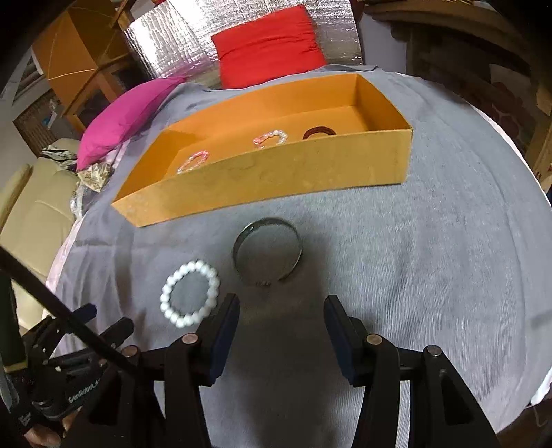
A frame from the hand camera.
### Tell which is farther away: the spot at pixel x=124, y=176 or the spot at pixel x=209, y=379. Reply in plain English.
Looking at the spot at pixel x=124, y=176 and the spot at pixel x=209, y=379, the one further back is the spot at pixel x=124, y=176.

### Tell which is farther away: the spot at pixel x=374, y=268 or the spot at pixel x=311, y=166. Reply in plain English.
Looking at the spot at pixel x=374, y=268 and the spot at pixel x=311, y=166, the one further back is the spot at pixel x=311, y=166.

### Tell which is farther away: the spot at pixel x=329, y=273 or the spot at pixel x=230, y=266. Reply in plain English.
Looking at the spot at pixel x=329, y=273 and the spot at pixel x=230, y=266, the one further back is the spot at pixel x=230, y=266.

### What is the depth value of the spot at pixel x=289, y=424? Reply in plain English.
In this image, the depth of the spot at pixel x=289, y=424 is roughly 10.7 centimetres.

